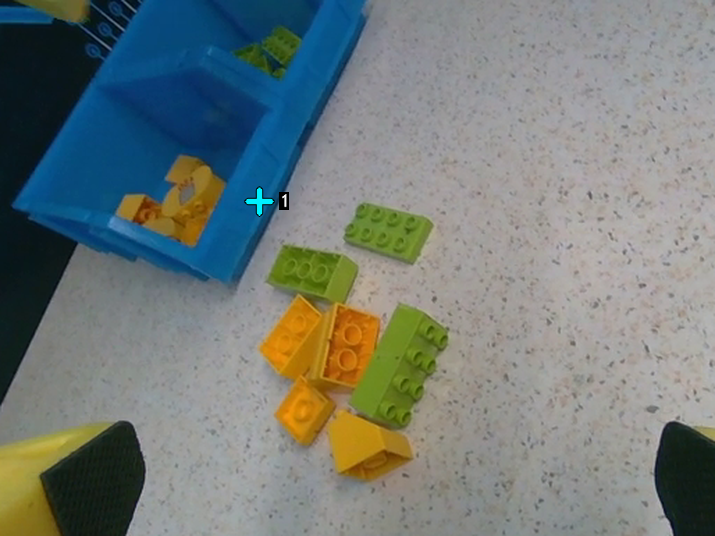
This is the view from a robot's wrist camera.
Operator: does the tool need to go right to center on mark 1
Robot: No
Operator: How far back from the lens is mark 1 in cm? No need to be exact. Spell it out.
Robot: Forty-three centimetres
